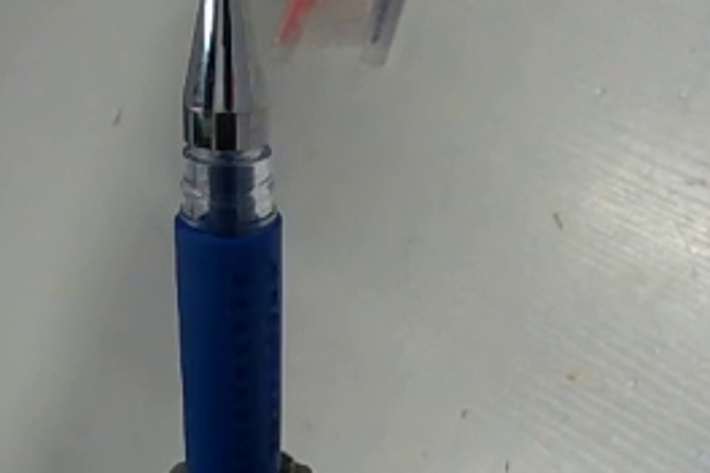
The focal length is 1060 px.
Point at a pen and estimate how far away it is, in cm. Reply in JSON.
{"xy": [224, 227], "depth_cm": 10.1}
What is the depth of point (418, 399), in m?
0.399
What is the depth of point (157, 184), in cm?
53.0
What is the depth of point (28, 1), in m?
0.648
